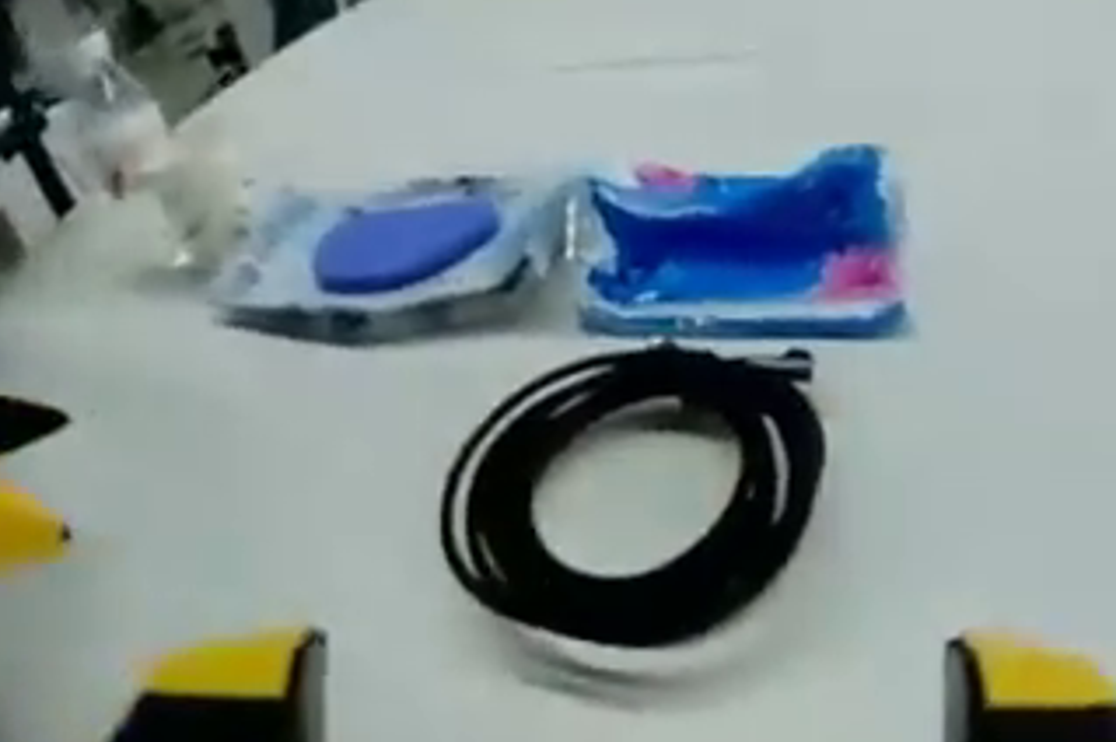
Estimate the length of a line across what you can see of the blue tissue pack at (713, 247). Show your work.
Actual span ≈ 13.4 cm
Endpoints: (579, 253), (900, 240)
Span in the image = √((900 - 579)² + (253 - 240)²) = 321 px
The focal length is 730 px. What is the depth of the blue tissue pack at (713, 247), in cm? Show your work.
Depth = focal length × actual span / span in the image = 730 × 13.4 / 321 = 30.5 cm
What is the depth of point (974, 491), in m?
0.20
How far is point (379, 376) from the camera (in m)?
0.30
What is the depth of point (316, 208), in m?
0.42
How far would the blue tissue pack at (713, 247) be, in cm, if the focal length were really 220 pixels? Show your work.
Depth = focal length × actual span / span in the image = 220 × 13.4 / 321 = 9.2 cm
